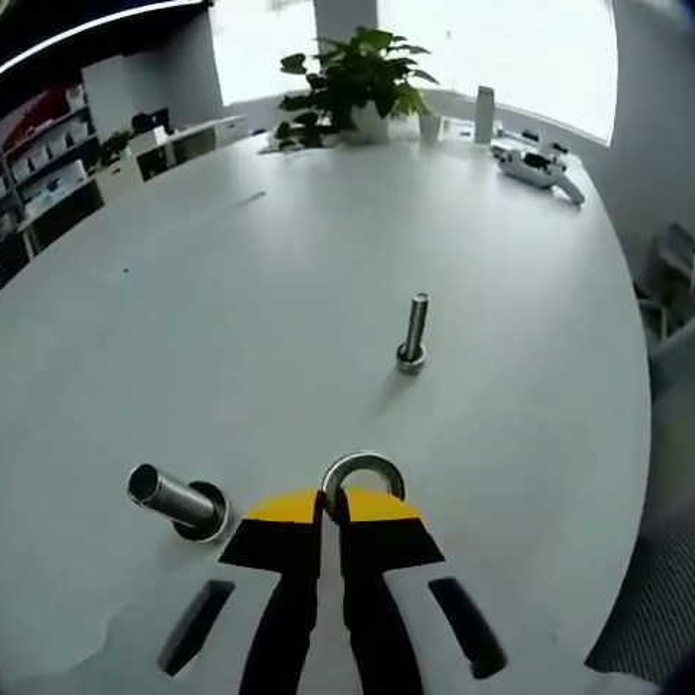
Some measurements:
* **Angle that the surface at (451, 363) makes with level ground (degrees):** 0
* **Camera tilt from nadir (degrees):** 41
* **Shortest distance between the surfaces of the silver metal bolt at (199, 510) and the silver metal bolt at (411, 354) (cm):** 13
